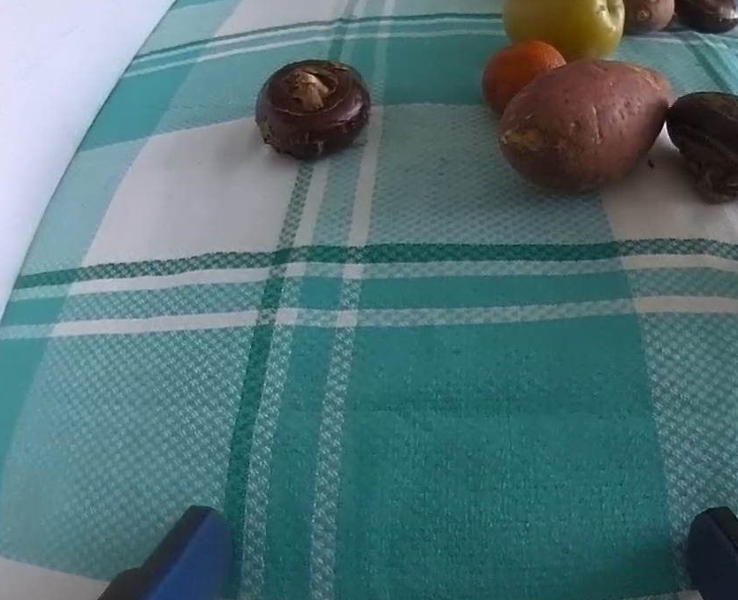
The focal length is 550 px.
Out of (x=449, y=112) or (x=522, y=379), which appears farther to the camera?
(x=449, y=112)

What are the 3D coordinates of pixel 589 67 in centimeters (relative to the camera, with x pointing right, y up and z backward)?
(6.4, 7.2, -14.5)

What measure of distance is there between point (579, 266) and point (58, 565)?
162 mm

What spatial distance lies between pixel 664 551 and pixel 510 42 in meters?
0.226

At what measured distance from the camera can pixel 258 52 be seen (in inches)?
10.14

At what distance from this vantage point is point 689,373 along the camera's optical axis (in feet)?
0.385

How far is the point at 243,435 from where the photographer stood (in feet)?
0.416

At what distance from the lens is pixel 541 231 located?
0.507 ft

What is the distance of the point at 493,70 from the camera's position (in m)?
0.180

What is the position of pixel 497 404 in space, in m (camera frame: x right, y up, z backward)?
(0.029, -0.024, -0.122)

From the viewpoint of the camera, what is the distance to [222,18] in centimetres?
30.4

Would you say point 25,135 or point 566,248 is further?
point 25,135

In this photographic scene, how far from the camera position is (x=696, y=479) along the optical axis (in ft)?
0.331

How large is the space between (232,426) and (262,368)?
0.017 metres

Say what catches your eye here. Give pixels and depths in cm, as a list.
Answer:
- checked cloth [465, 407]: 12.3 cm
- sweet potato [584, 125]: 13.5 cm
- dark chestnut [312, 109]: 17.8 cm
- green apple [564, 11]: 18.4 cm

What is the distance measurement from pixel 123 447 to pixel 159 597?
0.060m

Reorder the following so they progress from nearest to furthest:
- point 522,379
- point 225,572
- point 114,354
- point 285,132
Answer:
point 225,572
point 522,379
point 114,354
point 285,132

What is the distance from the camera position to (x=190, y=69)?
26.0 cm
